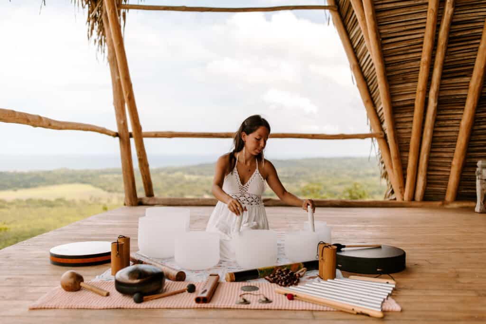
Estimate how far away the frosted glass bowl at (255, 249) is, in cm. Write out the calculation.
Edges: (233, 249), (277, 249)
Physical size ~ 18.4 cm
Size in pixels = 277 - 233 = 44 px
Focal length ~ 440 px
Distance = focal length * physical size / size in pixels = 440 * 18.4 / 44 = 184.0 cm
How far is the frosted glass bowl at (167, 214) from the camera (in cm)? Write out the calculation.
Edges: (146, 208), (189, 223)
Physical size ~ 23.4 cm
Size in pixels = sqrt((189 - 146)**2 + (223 - 208)**2) = 46 px
Distance = focal length * physical size / size in pixels = 440 * 23.4 / 46 = 223.8 cm
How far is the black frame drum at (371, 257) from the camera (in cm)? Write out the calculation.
Edges: (336, 261), (405, 258)
Physical size ~ 28.7 cm
Size in pixels = sqrt((405 - 336)**2 + (261 - 258)**2) = 69 px
Distance = focal length * physical size / size in pixels = 440 * 28.7 / 69 = 183.0 cm
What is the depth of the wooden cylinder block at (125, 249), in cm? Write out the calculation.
Edges: (124, 235), (124, 266)
Physical size ~ 12.5 cm
Size in pixels = 266 - 235 = 31 px
Distance = focal length * physical size / size in pixels = 440 * 12.5 / 31 = 177.4 cm
